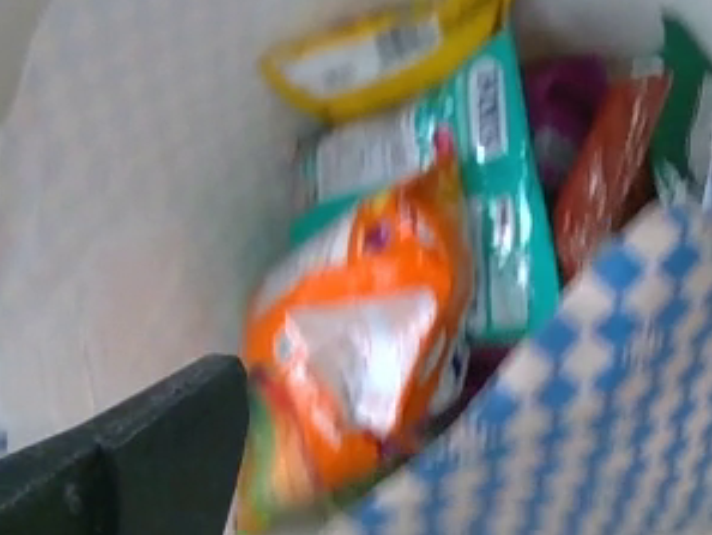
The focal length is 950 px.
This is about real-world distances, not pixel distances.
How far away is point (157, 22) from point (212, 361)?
0.847 feet

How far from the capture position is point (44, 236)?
1.201 feet

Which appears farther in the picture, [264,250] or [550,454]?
[264,250]

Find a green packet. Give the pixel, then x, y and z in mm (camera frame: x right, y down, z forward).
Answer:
(514, 202), at (66, -27, 389)

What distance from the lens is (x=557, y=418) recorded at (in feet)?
0.789

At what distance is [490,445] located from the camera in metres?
0.239

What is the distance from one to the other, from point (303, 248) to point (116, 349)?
8.7 cm

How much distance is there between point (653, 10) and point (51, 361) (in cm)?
27.4

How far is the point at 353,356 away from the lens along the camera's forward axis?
0.379m

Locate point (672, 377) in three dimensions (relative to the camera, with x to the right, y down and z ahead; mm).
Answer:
(88, 31, 252)

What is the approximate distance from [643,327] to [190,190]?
0.829 feet

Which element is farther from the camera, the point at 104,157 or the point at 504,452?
the point at 104,157

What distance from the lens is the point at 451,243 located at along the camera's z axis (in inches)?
14.89

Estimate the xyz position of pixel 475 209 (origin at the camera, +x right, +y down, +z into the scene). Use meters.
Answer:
(0.051, -0.024, 0.400)

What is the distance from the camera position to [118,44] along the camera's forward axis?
1.220 feet

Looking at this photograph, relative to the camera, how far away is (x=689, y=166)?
0.367 metres

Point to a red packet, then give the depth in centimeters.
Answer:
(607, 178), 36.8 centimeters

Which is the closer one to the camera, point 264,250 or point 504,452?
point 504,452

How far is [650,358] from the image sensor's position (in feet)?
0.788
